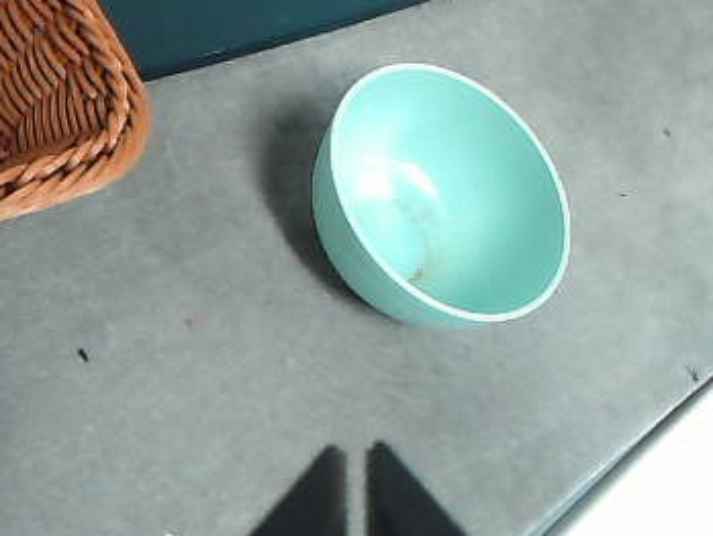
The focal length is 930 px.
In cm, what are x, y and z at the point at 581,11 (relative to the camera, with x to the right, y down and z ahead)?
(14.2, -16.2, 58.2)

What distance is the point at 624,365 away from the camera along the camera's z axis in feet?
1.56

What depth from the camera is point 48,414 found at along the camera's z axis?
0.33 meters

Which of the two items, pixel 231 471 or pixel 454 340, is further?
pixel 454 340

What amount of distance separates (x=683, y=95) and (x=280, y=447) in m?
0.38

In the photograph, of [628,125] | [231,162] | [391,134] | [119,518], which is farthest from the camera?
[628,125]

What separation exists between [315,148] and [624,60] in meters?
0.25

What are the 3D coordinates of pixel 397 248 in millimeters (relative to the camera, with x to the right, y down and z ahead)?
(19, -9, 432)

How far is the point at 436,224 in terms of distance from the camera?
1.467 ft

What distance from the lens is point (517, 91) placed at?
1.711 ft

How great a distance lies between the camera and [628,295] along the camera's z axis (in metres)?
0.50

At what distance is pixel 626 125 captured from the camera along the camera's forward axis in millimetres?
557

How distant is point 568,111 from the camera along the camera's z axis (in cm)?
53.6

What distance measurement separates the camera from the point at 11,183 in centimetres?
28.4

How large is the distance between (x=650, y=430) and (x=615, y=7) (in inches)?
11.27

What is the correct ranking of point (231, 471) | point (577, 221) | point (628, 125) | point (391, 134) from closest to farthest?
point (231, 471) → point (391, 134) → point (577, 221) → point (628, 125)

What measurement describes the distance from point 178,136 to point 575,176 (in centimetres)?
23.1

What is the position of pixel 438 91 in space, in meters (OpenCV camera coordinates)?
(0.037, -0.080, 0.419)

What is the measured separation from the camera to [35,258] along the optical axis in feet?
1.13

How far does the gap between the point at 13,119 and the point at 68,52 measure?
0.125ft

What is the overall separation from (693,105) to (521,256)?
0.26 m

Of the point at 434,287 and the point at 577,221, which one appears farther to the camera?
the point at 577,221
